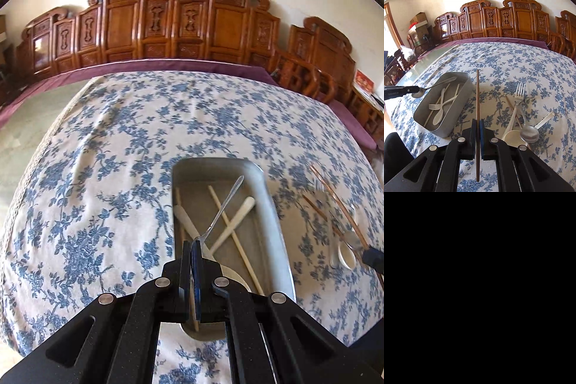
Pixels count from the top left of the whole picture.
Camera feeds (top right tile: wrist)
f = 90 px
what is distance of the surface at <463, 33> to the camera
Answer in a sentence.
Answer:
The surface at <463, 33> is at a depth of 1.247 m.
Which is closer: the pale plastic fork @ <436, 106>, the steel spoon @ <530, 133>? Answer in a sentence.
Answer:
Between the steel spoon @ <530, 133> and the pale plastic fork @ <436, 106>, the nearer to the camera turns out to be the steel spoon.
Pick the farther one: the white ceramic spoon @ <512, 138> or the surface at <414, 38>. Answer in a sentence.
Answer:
Of the white ceramic spoon @ <512, 138> and the surface at <414, 38>, the more remote from the camera is the surface at <414, 38>.
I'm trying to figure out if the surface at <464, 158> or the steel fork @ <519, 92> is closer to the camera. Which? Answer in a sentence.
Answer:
Between the surface at <464, 158> and the steel fork @ <519, 92>, the one closer to the camera is the surface at <464, 158>.
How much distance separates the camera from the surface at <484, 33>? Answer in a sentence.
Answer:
The surface at <484, 33> is at a depth of 1.123 m.
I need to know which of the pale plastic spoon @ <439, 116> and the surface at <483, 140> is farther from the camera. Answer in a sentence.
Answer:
Between the pale plastic spoon @ <439, 116> and the surface at <483, 140>, the more distant from the lens is the pale plastic spoon @ <439, 116>.
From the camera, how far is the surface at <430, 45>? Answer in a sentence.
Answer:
In this image, the depth of the surface at <430, 45> is roughly 1.464 m.
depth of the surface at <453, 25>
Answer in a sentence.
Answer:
The surface at <453, 25> appears at a camera distance of 1.207 m.
